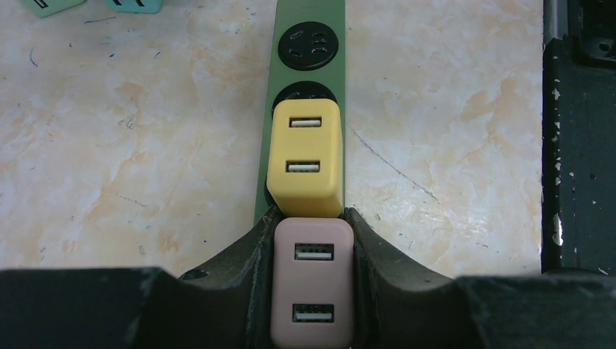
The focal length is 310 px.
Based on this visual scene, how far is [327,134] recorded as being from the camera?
11.4cm

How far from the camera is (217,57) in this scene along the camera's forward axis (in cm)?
22.7

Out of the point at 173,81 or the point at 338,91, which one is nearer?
the point at 338,91

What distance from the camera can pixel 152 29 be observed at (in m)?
0.238

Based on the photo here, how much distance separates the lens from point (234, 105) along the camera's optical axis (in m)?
0.212

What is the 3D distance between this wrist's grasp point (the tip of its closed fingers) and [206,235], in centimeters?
7.2

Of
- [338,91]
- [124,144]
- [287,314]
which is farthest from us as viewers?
[124,144]

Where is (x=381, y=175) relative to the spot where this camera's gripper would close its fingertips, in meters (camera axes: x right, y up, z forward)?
(0.042, 0.019, 0.044)

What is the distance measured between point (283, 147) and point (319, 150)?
1.3 cm

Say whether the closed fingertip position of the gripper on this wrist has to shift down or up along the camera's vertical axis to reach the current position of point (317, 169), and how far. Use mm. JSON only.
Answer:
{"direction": "up", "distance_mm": 21}

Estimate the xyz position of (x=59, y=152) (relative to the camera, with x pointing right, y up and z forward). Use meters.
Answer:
(-0.166, 0.014, 0.202)

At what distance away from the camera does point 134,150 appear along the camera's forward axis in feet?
0.663

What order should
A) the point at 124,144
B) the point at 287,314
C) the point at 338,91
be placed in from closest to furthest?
the point at 287,314, the point at 338,91, the point at 124,144

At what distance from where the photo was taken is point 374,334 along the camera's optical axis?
0.081 meters

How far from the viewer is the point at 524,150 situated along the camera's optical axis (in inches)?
7.77

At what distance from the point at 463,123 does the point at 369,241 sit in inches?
5.55

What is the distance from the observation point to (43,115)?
8.37 inches

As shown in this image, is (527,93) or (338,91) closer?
(338,91)

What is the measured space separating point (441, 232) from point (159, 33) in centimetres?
24.4

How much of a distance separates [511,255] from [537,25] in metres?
0.177

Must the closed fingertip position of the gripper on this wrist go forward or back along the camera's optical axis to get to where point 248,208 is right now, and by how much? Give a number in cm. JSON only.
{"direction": "forward", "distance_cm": 3.8}

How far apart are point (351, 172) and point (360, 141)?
23 millimetres

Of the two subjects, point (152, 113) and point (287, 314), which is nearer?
point (287, 314)

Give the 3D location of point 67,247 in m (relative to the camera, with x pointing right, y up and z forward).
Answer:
(-0.143, -0.042, 0.180)

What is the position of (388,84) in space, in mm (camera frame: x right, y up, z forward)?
(52, 62, 216)

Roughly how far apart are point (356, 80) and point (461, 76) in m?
0.074

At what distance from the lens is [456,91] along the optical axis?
0.700ft
